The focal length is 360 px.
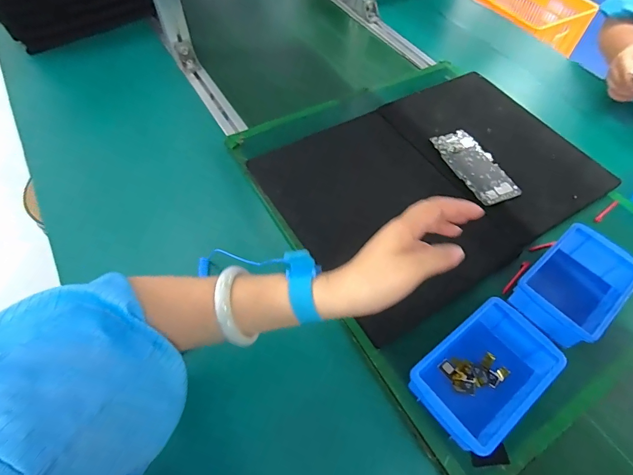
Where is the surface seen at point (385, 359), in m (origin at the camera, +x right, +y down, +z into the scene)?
(0.082, 0.143, 0.417)

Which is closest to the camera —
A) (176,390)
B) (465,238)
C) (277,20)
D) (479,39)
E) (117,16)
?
(176,390)

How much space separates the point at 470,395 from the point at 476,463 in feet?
0.214

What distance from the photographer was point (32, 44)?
82.1 centimetres

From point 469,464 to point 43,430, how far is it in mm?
362

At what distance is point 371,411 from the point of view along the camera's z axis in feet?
1.286

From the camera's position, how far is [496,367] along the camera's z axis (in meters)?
0.411

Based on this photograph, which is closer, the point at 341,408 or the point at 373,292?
the point at 373,292

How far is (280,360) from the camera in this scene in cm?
41.4

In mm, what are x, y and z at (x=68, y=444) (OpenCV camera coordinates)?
(-132, 111, 197)

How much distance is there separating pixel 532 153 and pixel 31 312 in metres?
0.707

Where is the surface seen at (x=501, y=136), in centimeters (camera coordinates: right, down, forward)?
(32.9, -17.7, 63.4)

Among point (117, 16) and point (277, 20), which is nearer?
point (117, 16)

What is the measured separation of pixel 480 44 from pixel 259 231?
881mm

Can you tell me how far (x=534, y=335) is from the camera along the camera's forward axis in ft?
1.267

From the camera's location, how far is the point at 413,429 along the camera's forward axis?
0.377 meters

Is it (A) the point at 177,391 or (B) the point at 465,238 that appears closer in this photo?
(A) the point at 177,391

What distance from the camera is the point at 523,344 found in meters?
0.400

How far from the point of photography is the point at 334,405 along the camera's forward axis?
1.306 ft

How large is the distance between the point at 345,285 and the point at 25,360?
21.7cm

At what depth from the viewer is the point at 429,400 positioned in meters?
0.345

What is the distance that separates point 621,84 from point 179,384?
902 millimetres

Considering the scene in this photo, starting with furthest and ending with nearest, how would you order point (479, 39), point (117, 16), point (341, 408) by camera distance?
point (479, 39) > point (117, 16) > point (341, 408)
